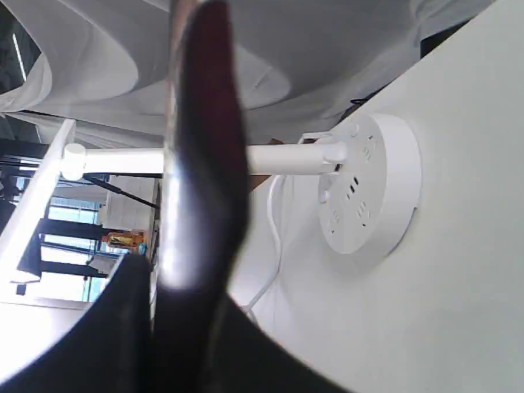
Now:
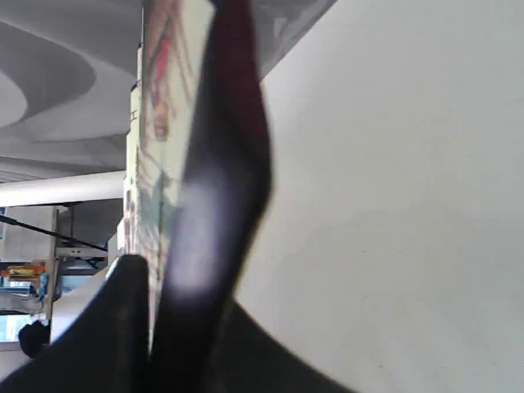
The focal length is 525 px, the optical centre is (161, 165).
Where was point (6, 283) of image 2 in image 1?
[104, 248]
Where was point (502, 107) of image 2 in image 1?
out of view
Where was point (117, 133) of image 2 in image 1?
hidden
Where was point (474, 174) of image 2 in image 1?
out of view
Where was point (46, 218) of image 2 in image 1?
[148, 190]
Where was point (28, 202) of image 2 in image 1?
[155, 170]
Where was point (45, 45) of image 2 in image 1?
[162, 15]
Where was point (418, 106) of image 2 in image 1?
out of view
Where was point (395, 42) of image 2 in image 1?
out of view
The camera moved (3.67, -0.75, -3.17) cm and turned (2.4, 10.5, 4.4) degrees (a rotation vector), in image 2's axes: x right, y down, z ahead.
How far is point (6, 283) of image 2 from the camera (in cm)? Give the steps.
Same point in image 1: (104, 248)
Lens distortion: small
With the camera's turn undone = (104, 248) rotated by (-2.4, -10.5, -4.4) degrees = (11, 282)
Parallax in x = 11 - 6 = 5 px, too small to triangulate
Depth ≈ 302.6 cm
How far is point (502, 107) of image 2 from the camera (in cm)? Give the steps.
Same point in image 1: out of view, so can't triangulate
Depth ≈ 27.4 cm
